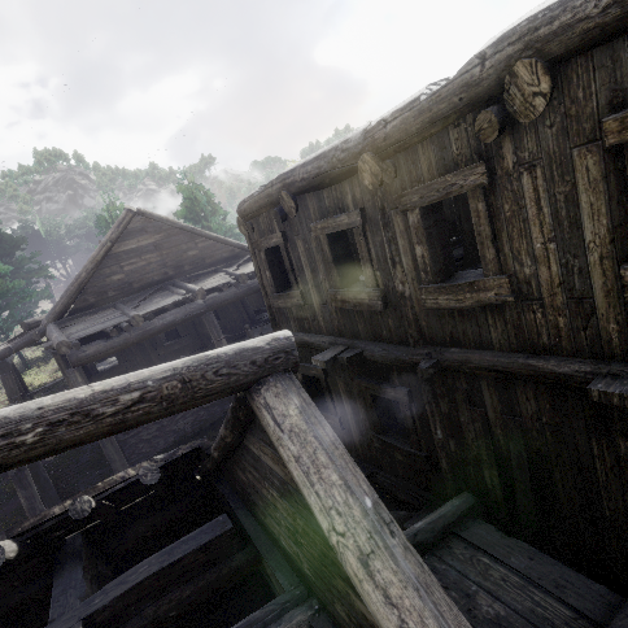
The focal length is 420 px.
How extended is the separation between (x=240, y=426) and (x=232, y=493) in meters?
2.65

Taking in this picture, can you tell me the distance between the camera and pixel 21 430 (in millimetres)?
3130

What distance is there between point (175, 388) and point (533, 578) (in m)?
4.15

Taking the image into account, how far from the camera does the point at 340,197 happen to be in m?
6.13

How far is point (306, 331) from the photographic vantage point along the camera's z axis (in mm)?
8385

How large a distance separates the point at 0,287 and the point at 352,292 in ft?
102

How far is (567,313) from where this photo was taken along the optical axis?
3710mm

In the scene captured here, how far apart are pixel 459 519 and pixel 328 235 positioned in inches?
178

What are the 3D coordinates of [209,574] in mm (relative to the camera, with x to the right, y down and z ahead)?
(-1448, 3656, 5729)

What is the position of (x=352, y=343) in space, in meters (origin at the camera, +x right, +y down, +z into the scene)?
(0.67, 0.50, 6.95)

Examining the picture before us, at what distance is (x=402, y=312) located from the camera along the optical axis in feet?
18.6

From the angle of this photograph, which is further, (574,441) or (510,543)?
(510,543)

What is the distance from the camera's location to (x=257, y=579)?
895 centimetres

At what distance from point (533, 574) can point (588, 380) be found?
2.25 metres

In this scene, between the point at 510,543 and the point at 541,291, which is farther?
the point at 510,543

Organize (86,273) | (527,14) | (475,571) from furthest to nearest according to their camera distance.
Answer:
(86,273)
(475,571)
(527,14)

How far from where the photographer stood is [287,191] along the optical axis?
7091 millimetres

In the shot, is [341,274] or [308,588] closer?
[308,588]

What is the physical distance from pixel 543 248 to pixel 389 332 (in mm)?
2788

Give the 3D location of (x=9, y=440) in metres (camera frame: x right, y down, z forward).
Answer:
(-2.16, 0.91, 3.10)

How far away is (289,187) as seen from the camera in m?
6.97

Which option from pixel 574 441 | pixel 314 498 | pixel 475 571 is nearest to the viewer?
pixel 314 498

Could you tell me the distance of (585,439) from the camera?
3.93 metres
